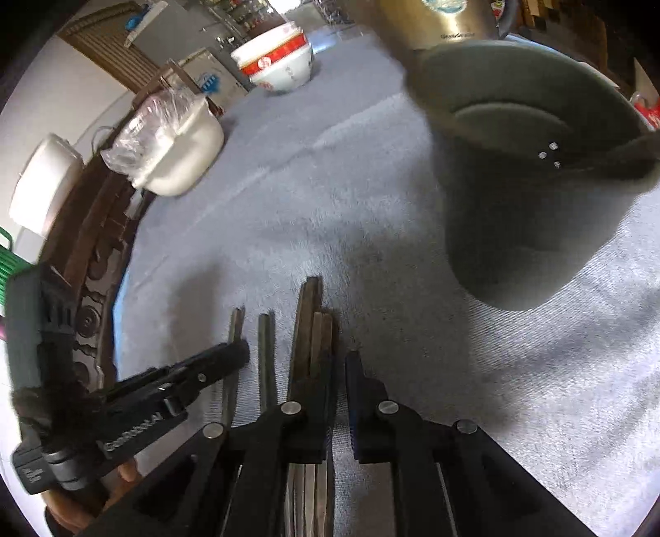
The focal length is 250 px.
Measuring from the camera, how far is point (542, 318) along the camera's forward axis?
9.6 cm

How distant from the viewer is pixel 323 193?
188 mm

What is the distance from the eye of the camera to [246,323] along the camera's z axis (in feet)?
0.588

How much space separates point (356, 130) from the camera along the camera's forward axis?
20.0 cm

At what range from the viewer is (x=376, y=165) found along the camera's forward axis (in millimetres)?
174

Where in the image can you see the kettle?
[437, 20]

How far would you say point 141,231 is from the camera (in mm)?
389

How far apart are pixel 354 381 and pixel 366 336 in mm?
44

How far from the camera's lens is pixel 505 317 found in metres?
0.106

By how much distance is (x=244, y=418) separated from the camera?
0.153 meters

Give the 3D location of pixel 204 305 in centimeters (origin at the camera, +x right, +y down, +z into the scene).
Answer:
(-11.8, 1.3, 21.1)

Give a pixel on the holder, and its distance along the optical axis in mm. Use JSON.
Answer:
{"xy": [536, 215], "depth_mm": 41}

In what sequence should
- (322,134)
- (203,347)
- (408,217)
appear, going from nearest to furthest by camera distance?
1. (408,217)
2. (203,347)
3. (322,134)

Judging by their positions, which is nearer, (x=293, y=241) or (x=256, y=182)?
(x=293, y=241)

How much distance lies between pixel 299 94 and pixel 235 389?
0.382m

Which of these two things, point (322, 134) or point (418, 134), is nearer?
point (418, 134)

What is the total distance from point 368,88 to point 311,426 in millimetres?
319

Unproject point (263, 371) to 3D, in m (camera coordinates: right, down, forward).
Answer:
(-0.045, 0.052, 0.154)

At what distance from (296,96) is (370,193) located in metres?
0.263
